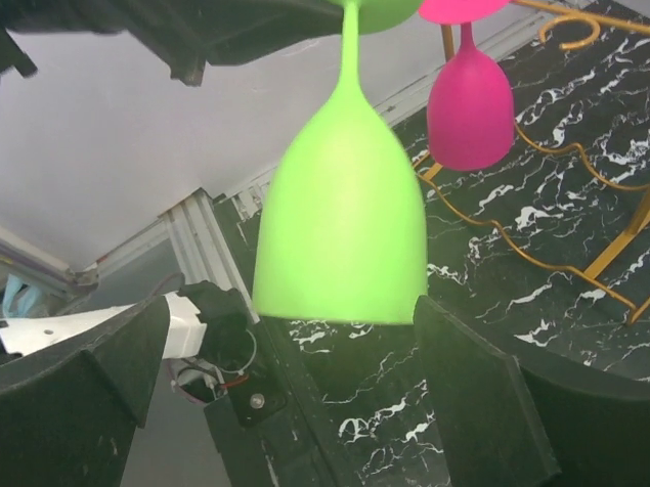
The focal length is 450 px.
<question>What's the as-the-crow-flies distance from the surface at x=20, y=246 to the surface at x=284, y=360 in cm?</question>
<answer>46.7 centimeters</answer>
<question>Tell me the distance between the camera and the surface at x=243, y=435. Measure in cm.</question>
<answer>56.6 centimeters</answer>
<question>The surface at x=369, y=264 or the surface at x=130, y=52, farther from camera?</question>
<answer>the surface at x=130, y=52</answer>
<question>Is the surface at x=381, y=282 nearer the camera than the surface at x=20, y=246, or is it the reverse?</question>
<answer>the surface at x=381, y=282</answer>
